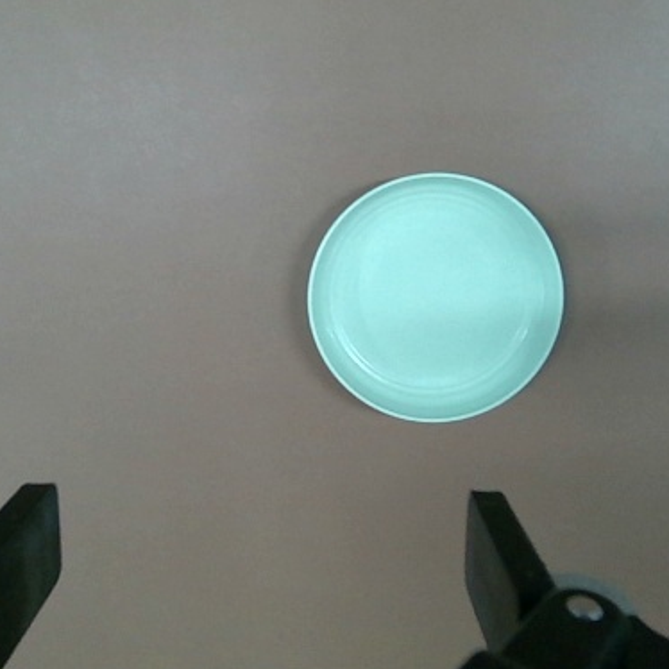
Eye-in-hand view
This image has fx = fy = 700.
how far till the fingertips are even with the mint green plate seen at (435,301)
40.2 cm

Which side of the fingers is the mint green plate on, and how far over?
right 11.3 cm

